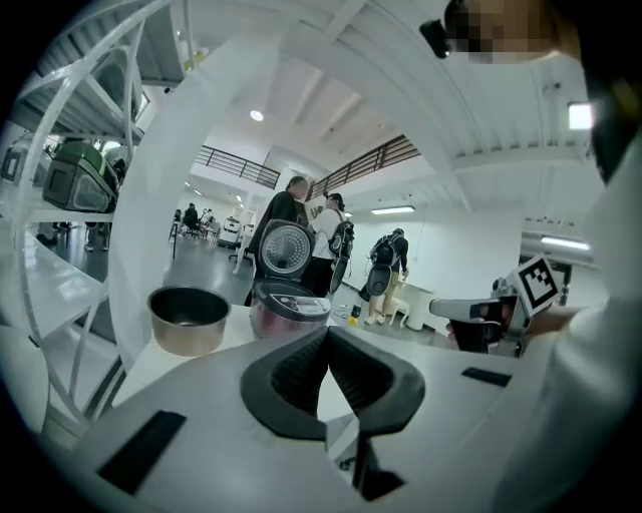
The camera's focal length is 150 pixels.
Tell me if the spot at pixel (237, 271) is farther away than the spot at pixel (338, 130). Nope
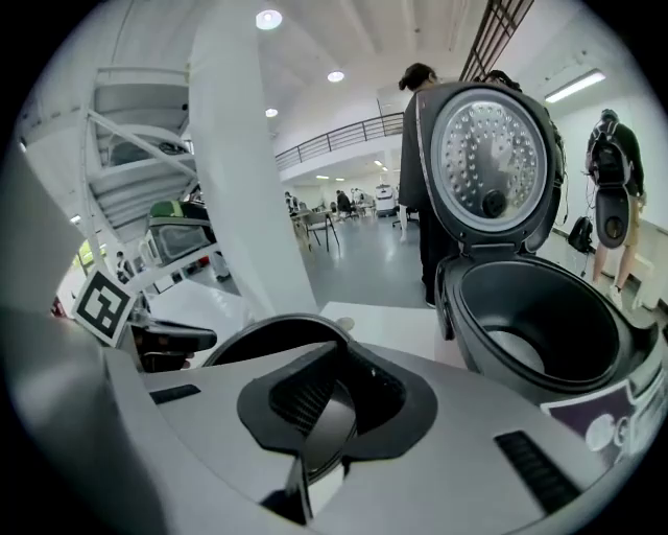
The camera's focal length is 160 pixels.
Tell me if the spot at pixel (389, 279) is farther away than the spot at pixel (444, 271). Yep
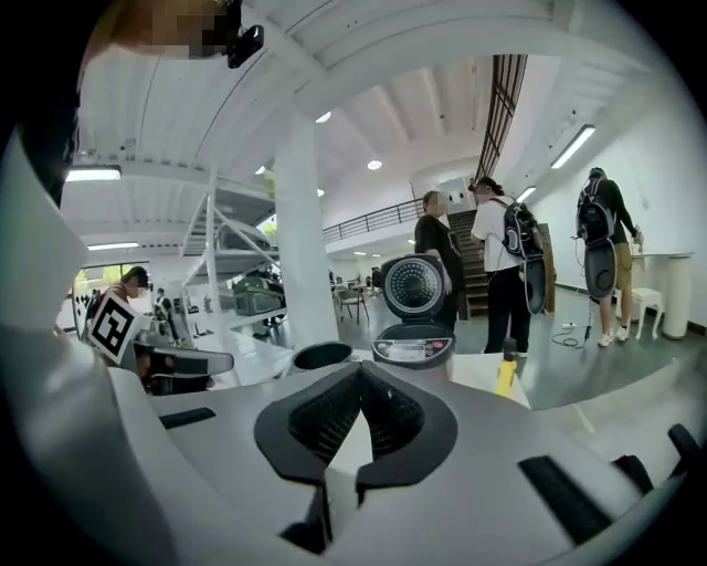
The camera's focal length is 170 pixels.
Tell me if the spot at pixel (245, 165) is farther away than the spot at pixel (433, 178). Nope
